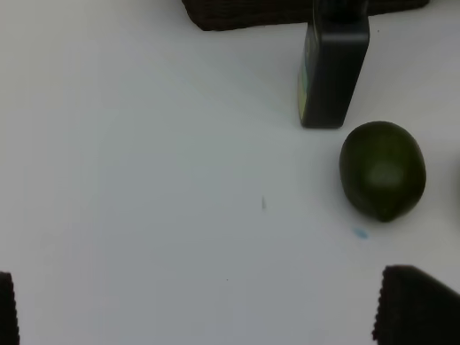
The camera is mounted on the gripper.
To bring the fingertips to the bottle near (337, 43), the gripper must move 10 cm right, 0 cm up and 27 cm forward.
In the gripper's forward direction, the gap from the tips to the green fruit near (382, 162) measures 24 cm.
